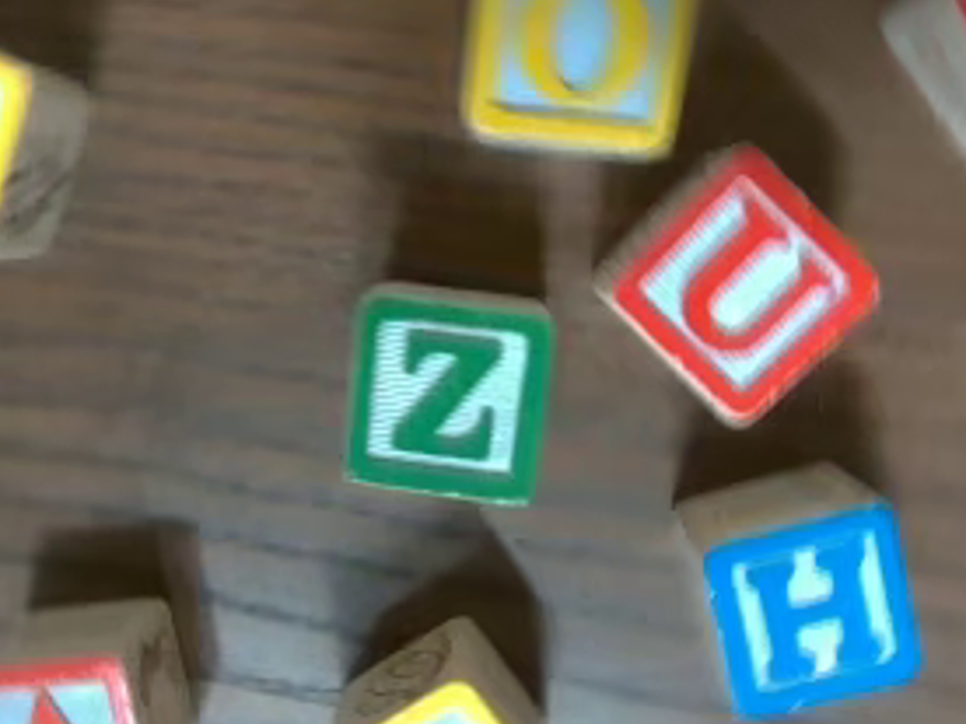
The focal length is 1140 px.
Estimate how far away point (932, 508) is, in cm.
20.6
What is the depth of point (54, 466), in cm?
21.1
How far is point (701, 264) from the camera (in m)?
0.168
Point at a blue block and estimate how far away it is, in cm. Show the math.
Position in the image: (810, 582)
Edge pixels: (724, 636), (907, 590)
Size in the image = √((907 − 724)² + (636 − 590)²) = 189 px
True size ≈ 2.9 cm
Distance from the camera = focal length × true size ÷ size in the image = 1140 × 2.9 ÷ 189 = 17.5 cm
